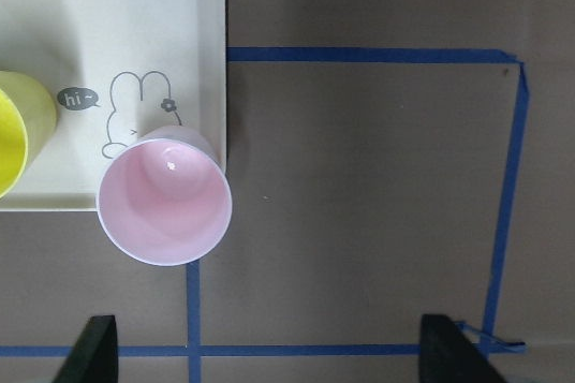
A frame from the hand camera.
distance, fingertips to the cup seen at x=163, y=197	218 mm
